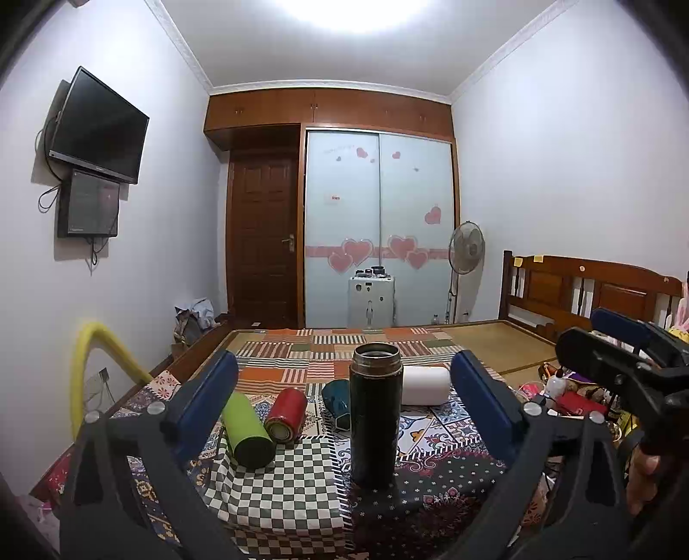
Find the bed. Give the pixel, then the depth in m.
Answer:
(495, 345), 1.258 m

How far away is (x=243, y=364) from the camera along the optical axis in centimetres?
107.1

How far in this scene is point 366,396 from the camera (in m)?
0.27

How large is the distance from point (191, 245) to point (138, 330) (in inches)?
41.95

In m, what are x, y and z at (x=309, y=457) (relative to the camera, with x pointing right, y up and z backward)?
(-0.055, -0.283, -0.346)

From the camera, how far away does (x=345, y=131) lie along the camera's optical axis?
2.25 m

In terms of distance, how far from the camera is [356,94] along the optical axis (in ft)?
7.12

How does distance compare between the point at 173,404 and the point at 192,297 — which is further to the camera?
the point at 192,297

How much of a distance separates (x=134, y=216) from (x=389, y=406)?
5.659ft

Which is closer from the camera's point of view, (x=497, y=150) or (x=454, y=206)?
(x=497, y=150)

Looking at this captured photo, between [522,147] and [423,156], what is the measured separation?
1.11 metres

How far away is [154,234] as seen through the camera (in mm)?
1480

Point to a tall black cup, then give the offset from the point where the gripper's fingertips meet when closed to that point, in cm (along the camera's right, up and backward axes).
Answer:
(373, 416), offset (3.3, -12.0, -13.6)

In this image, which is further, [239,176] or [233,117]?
[239,176]

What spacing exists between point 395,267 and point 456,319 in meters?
0.83

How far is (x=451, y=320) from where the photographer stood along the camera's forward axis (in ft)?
7.67

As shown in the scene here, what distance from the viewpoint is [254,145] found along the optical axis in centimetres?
262.4

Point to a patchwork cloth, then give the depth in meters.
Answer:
(276, 483), 0.280 meters

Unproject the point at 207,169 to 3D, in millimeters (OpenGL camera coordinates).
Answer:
(-1434, 1123, -2329)

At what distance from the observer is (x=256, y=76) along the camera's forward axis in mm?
1886
